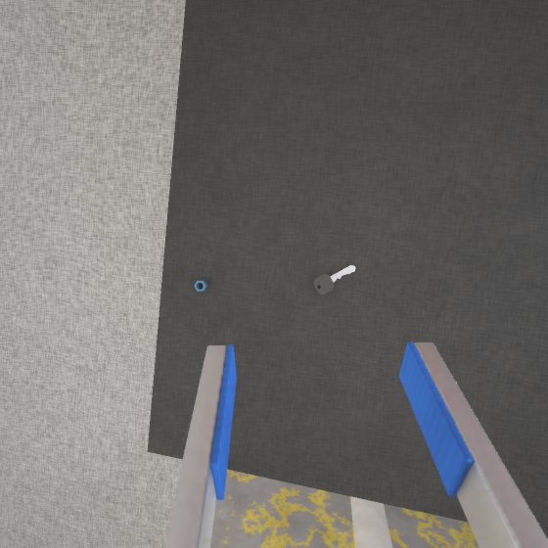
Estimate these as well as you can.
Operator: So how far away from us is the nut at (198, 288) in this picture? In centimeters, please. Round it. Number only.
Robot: 42
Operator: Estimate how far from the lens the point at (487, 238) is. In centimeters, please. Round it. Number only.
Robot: 37
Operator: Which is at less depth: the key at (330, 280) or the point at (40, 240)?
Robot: key at (330, 280)
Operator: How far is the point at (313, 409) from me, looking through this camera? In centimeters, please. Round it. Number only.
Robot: 42
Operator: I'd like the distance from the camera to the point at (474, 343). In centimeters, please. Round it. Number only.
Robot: 39
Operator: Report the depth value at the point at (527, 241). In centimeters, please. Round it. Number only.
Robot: 37
